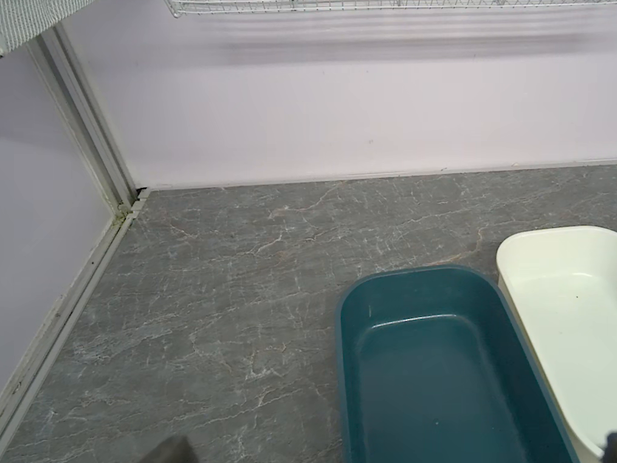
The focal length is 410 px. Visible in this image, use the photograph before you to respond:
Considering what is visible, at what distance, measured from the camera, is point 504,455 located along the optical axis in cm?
32.5

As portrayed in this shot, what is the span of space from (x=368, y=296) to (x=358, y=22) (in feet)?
1.18

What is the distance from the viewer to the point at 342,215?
0.60 meters

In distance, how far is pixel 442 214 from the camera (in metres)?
0.57

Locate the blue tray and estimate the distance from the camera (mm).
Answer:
(445,406), 365 mm

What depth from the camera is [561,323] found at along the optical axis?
1.333ft

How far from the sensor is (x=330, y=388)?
0.41 metres

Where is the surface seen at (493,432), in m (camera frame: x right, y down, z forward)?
(0.165, 0.167, 0.340)

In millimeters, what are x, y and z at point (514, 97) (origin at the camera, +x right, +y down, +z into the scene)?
(325, -198, 593)

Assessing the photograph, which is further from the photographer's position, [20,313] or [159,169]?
[159,169]

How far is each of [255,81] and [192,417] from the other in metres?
0.42

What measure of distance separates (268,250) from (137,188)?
30.1 centimetres

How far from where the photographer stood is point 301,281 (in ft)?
1.69

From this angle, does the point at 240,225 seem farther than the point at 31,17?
Yes

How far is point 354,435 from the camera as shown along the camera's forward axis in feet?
1.10

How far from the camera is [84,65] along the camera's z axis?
63.0 centimetres

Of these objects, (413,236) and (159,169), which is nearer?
(413,236)

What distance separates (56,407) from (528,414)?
0.44 m
